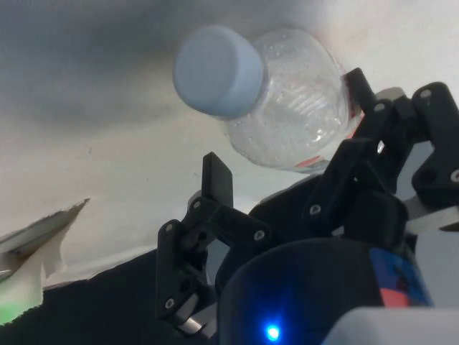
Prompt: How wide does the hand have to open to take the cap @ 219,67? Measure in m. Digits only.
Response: 0.034

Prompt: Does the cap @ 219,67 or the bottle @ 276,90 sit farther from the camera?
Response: bottle

